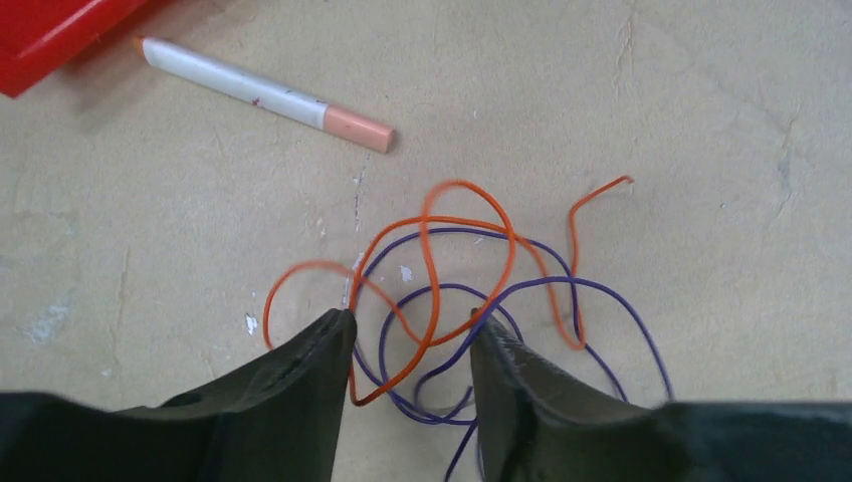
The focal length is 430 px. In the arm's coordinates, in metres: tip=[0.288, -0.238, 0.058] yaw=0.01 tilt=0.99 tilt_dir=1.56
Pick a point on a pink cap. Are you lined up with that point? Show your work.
Pink cap: pixel (347, 125)
Going straight down, the gripper lands at: (411, 316)
Error right in the image ≈ -0.029 m
Error up in the image ≈ 0.083 m
Image right, in the arm's axes = (cos(yaw), sin(yaw)) = (cos(0.01), sin(0.01)) = (1.000, 0.010)
Image up, in the arm's axes = (-sin(yaw), cos(yaw)) = (-0.010, 1.000)
Move = error right * image right + error up * image up = -0.029 * (1.000, 0.010) + 0.083 * (-0.010, 1.000) = (-0.030, 0.083) m
Goal = tip + move = (0.288, -0.238) + (-0.030, 0.083) = (0.258, -0.155) m
Distance to move = sqrt((-0.030)^2 + 0.083^2) = 0.088 m
Lined up (within 0.02 m)? 0.088 >= 0.02, so no
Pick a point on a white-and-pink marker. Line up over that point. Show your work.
White-and-pink marker: pixel (249, 87)
Going straight down, the gripper lands at: (411, 316)
Error right in the image ≈ -0.073 m
Error up in the image ≈ 0.100 m
Image right, in the arm's axes = (cos(yaw), sin(yaw)) = (cos(0.01), sin(0.01)) = (1.000, 0.010)
Image up, in the arm's axes = (-sin(yaw), cos(yaw)) = (-0.010, 1.000)
Move = error right * image right + error up * image up = -0.073 * (1.000, 0.010) + 0.100 * (-0.010, 1.000) = (-0.074, 0.099) m
Goal = tip + move = (0.288, -0.238) + (-0.074, 0.099) = (0.214, -0.139) m
Distance to move = sqrt((-0.074)^2 + 0.099^2) = 0.124 m
Lined up to begin with (within 0.02 m)? 0.124 >= 0.02, so no
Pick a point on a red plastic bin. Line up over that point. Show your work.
Red plastic bin: pixel (48, 27)
Going straight down, the gripper lands at: (411, 316)
Error right in the image ≈ -0.141 m
Error up in the image ≈ 0.109 m
Image right, in the arm's axes = (cos(yaw), sin(yaw)) = (cos(0.01), sin(0.01)) = (1.000, 0.010)
Image up, in the arm's axes = (-sin(yaw), cos(yaw)) = (-0.010, 1.000)
Move = error right * image right + error up * image up = -0.141 * (1.000, 0.010) + 0.109 * (-0.010, 1.000) = (-0.142, 0.108) m
Goal = tip + move = (0.288, -0.238) + (-0.142, 0.108) = (0.146, -0.130) m
Distance to move = sqrt((-0.142)^2 + 0.108^2) = 0.178 m
Lined up to begin with (within 0.02 m)? 0.178 >= 0.02, so no
